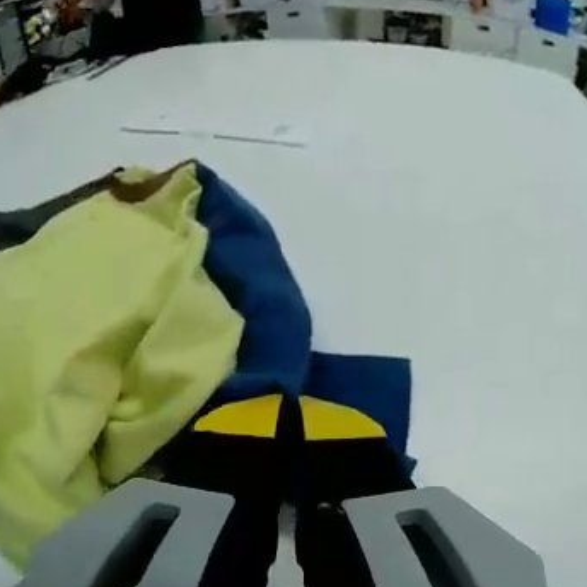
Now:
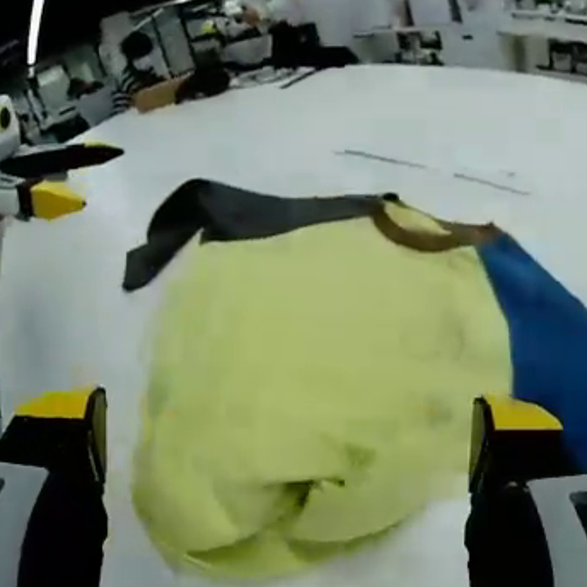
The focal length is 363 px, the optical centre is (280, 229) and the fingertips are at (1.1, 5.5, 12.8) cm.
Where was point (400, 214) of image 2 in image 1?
[127, 174]
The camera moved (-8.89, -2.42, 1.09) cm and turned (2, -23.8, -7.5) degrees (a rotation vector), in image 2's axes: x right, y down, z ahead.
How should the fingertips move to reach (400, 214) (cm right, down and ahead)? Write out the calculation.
In image 1: (127, 174)
Lens distortion: too large to triangulate
Estimated depth ≈ 35.1 cm
Right of the camera ≈ 12.0 cm
Down from the camera ≈ -1.5 cm
From the fingertips = (right, down, depth) - fingertips = (12.0, -1.5, 35.1) - (1.1, 5.5, 12.8) = (10.9, -7.0, 22.3) cm
Would the fingertips close on that exact spot? no
